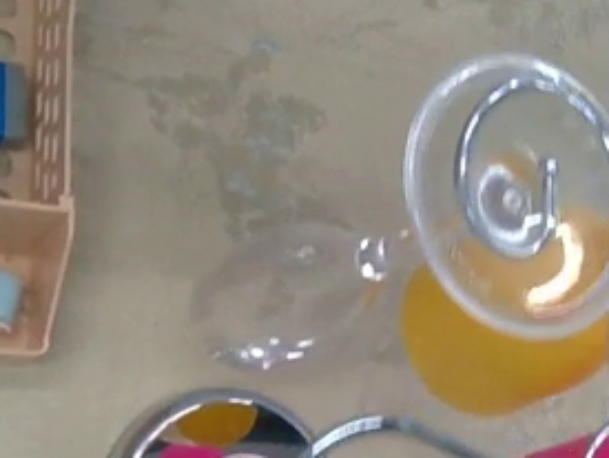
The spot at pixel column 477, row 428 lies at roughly 61.0 cm from the camera.
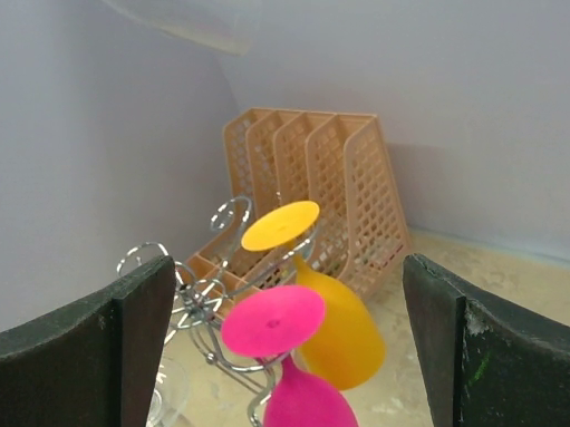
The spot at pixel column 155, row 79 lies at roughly 89.2 cm from the camera.
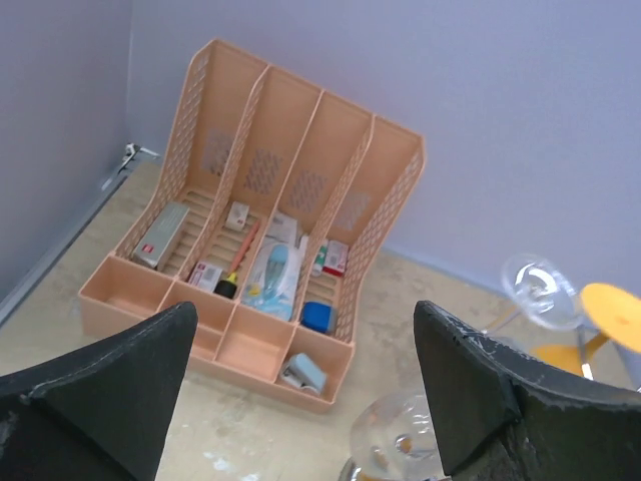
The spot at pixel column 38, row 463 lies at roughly 6.6 cm from the camera.
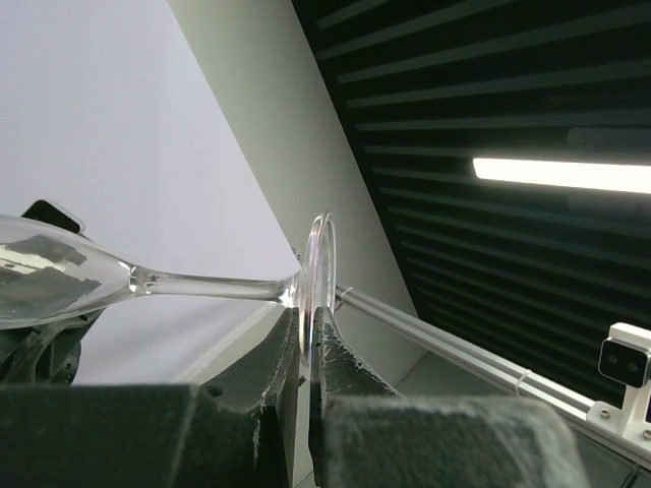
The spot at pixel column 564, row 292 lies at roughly 189.1 cm from the camera.
